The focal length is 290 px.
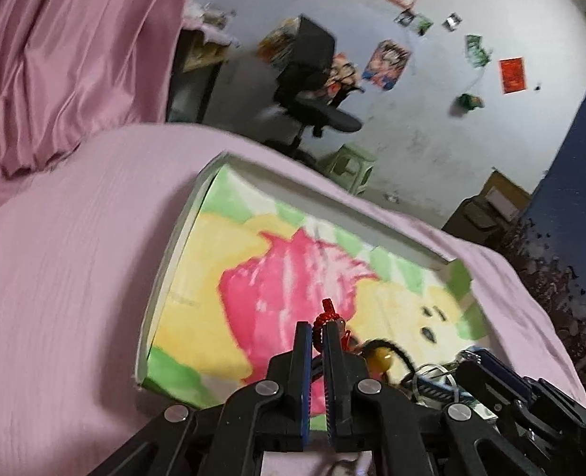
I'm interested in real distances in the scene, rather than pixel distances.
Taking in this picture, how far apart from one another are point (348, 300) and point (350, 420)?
18.5 cm

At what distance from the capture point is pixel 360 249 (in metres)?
0.33

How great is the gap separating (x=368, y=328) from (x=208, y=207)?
172 mm

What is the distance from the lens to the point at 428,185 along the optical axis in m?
2.36

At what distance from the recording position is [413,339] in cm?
24.5

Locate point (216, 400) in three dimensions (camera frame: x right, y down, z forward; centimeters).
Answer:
(-3.8, 7.6, 11.9)

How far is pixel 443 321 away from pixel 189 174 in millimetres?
334

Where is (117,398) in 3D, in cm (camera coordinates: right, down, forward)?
(-8.6, 7.4, 10.5)

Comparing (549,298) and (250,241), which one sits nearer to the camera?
(250,241)

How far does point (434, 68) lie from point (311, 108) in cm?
116.2

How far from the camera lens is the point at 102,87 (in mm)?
538

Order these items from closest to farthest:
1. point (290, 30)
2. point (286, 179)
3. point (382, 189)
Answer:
point (286, 179)
point (290, 30)
point (382, 189)

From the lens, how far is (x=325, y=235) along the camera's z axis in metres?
0.32

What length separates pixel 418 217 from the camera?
2.55 m

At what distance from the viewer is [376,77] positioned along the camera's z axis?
1.80 metres

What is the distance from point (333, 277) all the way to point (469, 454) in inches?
8.70

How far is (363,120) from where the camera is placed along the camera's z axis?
2.00m

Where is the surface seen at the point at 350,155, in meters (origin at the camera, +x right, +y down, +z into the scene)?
(0.391, -0.576, 1.936)

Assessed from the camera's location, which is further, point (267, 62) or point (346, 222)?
point (267, 62)

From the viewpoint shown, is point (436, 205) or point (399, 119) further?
point (436, 205)

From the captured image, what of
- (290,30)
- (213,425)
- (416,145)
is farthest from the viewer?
(416,145)

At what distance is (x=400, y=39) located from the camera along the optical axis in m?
1.62

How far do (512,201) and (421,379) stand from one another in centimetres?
161.2
